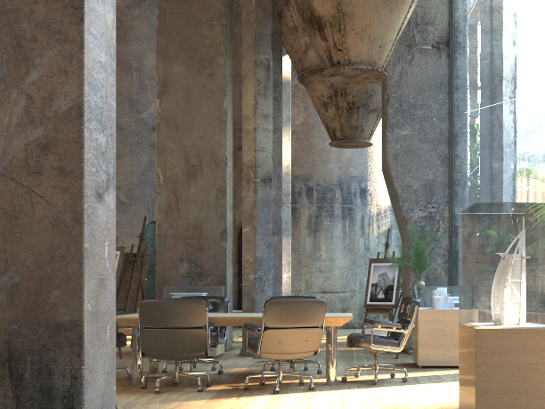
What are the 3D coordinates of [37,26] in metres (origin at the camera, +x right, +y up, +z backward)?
(-1.52, 1.15, -5.43)

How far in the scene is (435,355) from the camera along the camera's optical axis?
9.27 meters

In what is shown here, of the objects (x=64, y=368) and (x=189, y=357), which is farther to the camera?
(x=189, y=357)

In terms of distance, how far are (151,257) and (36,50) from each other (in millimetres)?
14516

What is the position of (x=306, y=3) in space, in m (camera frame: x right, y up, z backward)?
(0.43, 2.42, -9.80)

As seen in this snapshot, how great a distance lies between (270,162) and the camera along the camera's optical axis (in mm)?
11524

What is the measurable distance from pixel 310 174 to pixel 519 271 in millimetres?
17621

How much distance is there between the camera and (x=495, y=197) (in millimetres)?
25909

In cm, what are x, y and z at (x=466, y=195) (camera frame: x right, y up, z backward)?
(623, 30, -2492)

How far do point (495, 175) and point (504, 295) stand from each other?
8.34 metres

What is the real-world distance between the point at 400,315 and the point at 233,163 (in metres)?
12.0

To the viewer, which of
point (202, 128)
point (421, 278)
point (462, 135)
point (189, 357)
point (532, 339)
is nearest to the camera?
point (532, 339)

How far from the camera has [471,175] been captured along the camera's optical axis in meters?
55.6

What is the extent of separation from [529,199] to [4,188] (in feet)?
79.9

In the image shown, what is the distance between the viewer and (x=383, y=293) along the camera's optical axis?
14254 millimetres

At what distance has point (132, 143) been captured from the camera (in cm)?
1951

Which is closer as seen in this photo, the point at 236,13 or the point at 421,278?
the point at 421,278

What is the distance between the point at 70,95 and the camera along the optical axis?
5.36 meters

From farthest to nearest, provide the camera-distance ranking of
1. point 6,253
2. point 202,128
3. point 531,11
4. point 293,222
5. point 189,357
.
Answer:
point 293,222 → point 531,11 → point 202,128 → point 189,357 → point 6,253

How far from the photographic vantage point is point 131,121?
64.2 feet

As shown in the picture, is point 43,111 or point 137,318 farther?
point 137,318

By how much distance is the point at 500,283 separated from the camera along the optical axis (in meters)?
33.1

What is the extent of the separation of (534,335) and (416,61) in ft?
24.3
